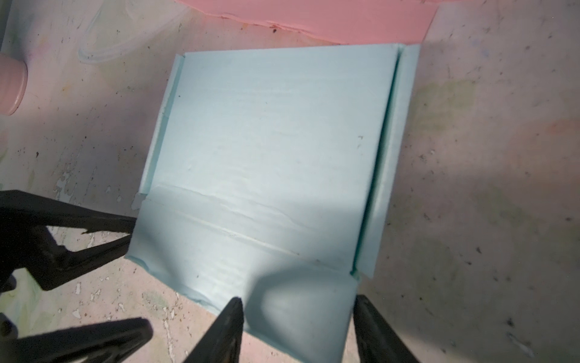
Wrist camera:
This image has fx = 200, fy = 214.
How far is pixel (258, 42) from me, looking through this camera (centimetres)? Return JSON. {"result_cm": 17.6}
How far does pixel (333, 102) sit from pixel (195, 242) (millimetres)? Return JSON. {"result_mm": 105}
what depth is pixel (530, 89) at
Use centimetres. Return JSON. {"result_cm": 11.0}
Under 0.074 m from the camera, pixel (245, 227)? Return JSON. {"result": false}
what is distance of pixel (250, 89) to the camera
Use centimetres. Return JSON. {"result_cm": 12.2}
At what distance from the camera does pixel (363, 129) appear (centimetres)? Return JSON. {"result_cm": 9.4}
